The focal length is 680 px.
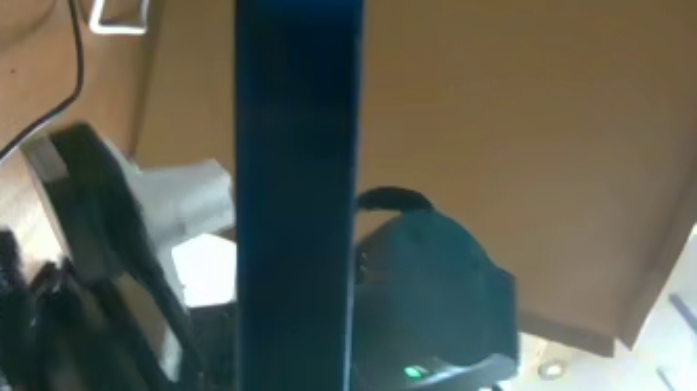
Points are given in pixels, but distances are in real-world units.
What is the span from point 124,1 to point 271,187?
2.235 feet

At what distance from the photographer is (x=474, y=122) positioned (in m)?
0.92

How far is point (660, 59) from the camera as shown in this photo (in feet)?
2.92

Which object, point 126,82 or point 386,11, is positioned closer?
point 126,82

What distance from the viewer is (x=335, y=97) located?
2.20 inches

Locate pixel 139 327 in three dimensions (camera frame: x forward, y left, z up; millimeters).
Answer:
(226, 70, -44)

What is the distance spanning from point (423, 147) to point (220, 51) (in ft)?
1.00

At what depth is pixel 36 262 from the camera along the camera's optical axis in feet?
2.02

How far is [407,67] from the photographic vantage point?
2.954ft

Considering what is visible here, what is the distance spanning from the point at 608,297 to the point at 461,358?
34.08 inches

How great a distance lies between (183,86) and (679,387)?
2.79m

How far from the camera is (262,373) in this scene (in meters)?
0.06

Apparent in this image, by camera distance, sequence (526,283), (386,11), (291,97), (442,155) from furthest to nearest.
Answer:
(526,283) > (442,155) > (386,11) > (291,97)

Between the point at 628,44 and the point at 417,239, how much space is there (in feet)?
2.50

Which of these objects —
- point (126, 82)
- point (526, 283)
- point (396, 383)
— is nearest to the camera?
point (396, 383)

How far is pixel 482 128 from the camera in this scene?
927mm

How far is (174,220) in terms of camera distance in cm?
21.1

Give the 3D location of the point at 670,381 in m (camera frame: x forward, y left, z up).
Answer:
(2.992, -1.354, -0.782)

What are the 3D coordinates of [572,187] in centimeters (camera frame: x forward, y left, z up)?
(95.4, -30.5, 1.3)

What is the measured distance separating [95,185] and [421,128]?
75.3cm

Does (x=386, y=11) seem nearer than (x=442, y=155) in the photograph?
Yes

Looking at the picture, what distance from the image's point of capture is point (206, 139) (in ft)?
3.10
